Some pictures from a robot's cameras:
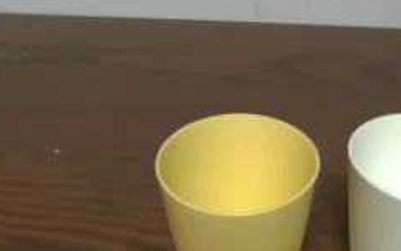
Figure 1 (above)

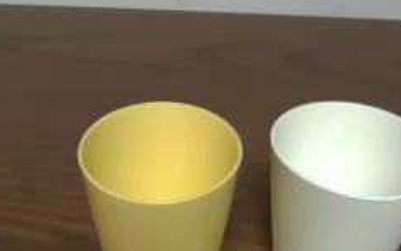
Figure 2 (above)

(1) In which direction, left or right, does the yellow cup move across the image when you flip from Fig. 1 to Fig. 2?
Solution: left
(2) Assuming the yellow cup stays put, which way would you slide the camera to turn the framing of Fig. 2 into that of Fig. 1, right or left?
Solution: left
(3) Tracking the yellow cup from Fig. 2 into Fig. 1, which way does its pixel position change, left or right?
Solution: right
